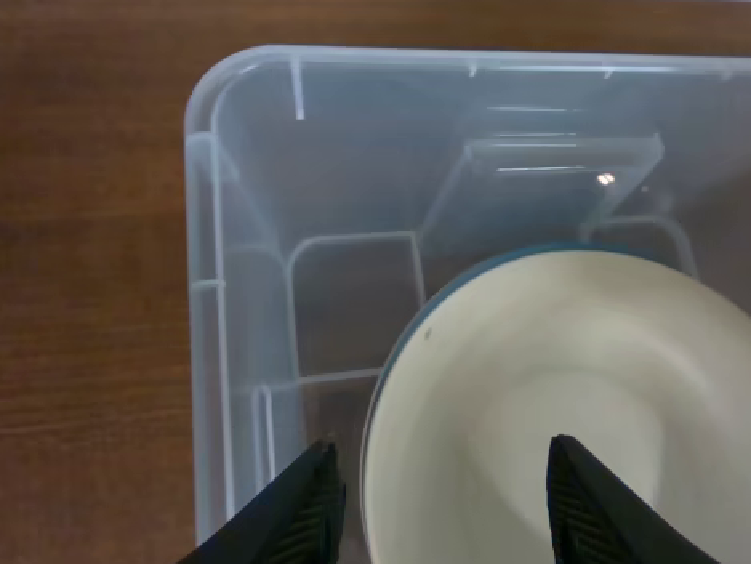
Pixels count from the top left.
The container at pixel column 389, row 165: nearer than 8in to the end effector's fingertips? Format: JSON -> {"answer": true}
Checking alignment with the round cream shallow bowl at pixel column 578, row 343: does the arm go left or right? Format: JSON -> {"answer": "right"}
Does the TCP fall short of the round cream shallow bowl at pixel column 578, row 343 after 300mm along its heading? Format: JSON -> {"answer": false}
